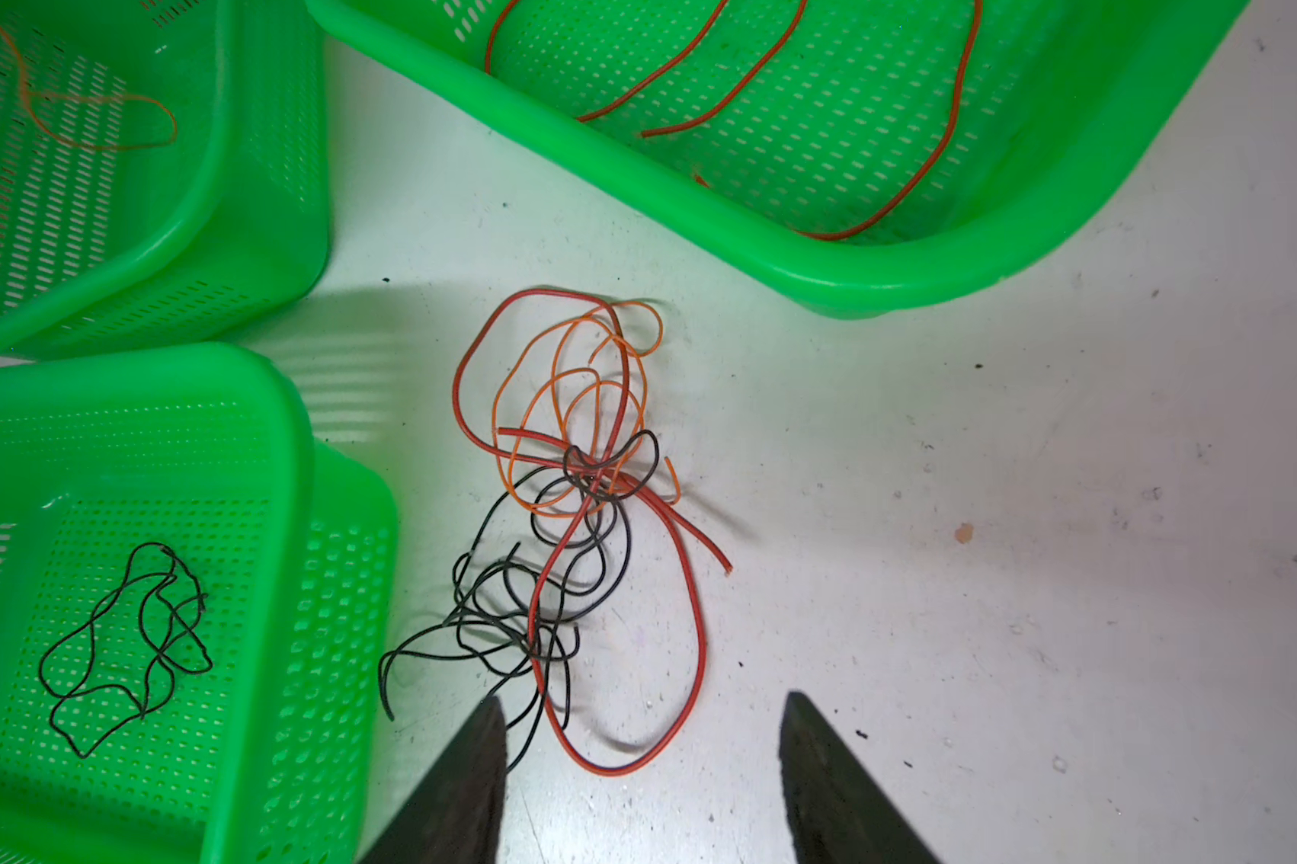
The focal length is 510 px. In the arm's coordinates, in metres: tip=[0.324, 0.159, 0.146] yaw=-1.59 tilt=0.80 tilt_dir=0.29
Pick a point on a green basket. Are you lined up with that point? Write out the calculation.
Green basket: pixel (91, 456)
Where the gripper would land if lowered straight down: (723, 647)
Offset right in the picture ~ -0.374 m
Offset up in the picture ~ 0.097 m
Picture right, in the arm's axes = (cos(yaw), sin(yaw)) = (cos(-1.59), sin(-1.59)) = (-0.019, -1.000)
Picture up, in the arm's axes = (-sin(yaw), cos(yaw)) = (1.000, -0.019)
Move = offset right * picture right + offset up * picture up = -0.374 * (-0.019, -1.000) + 0.097 * (1.000, -0.019) = (0.104, 0.372) m
Goal = tip + move = (0.324, 0.159) + (0.104, 0.372) = (0.428, 0.531) m
Distance to move = sqrt(0.104**2 + 0.372**2) = 0.386 m
Lined up (within 0.02 m)? 0.386 >= 0.02, so no
